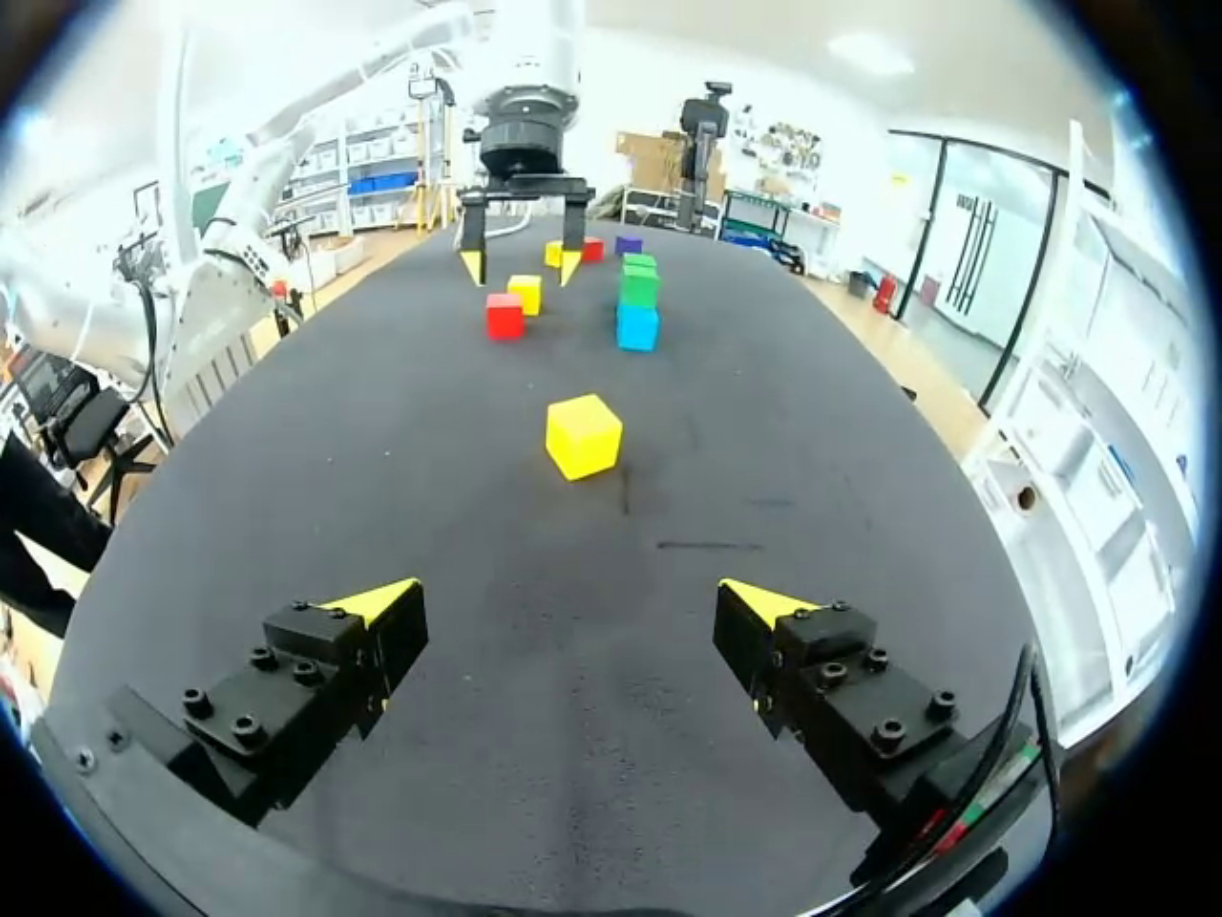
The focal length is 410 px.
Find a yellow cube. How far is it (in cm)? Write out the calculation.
Position in the image: (583, 428)
Endpoints: (574, 400), (593, 472)
Size in the image = √((593 - 574)² + (472 - 400)²) = 74 px
Actual size ≈ 4.0 cm
Depth = focal length × actual size / size in the image = 410 × 4.0 / 74 = 22.2 cm
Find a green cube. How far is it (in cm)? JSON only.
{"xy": [638, 285], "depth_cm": 31.7}
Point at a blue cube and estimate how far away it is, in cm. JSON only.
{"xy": [638, 325], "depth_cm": 32.2}
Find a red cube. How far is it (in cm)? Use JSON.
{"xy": [506, 323], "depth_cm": 32.5}
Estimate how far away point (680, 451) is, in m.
0.24
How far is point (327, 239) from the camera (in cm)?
348.8
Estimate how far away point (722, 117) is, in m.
1.74
